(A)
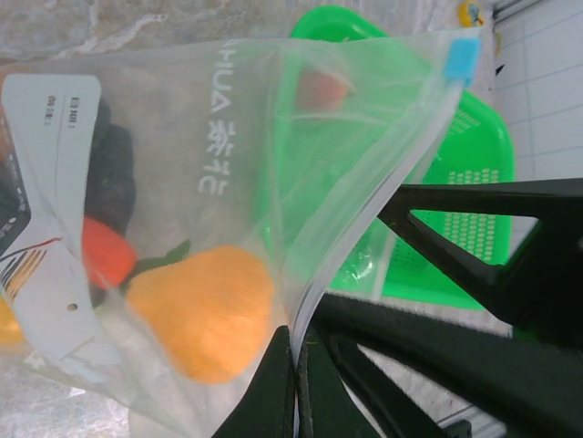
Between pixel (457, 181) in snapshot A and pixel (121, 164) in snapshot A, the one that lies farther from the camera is pixel (457, 181) in snapshot A.
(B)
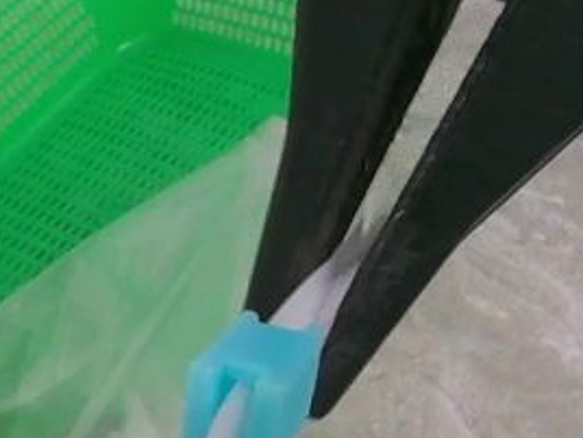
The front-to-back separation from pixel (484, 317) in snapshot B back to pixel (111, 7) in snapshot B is thirteen centimetres.
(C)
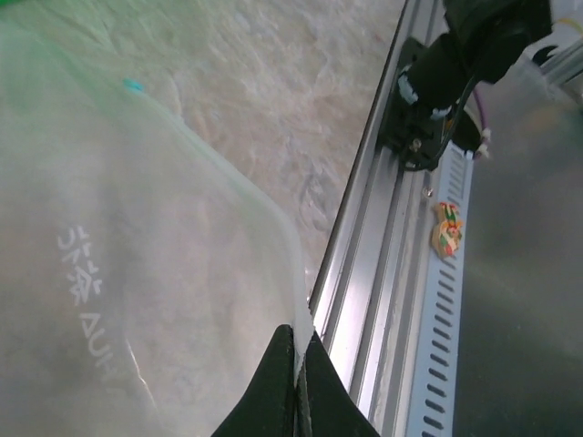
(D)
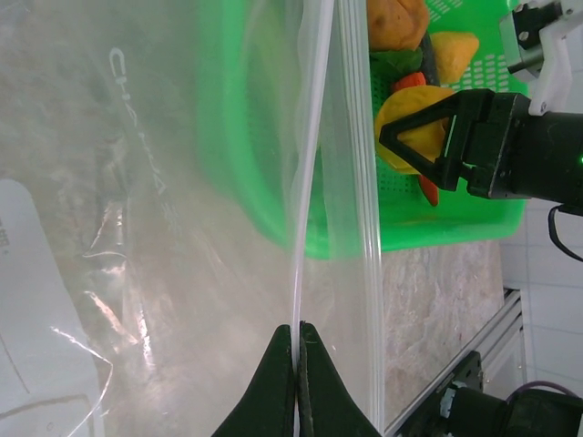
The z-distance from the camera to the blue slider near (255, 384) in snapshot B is ten centimetres.
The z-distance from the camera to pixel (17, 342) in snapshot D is seventeen centimetres.
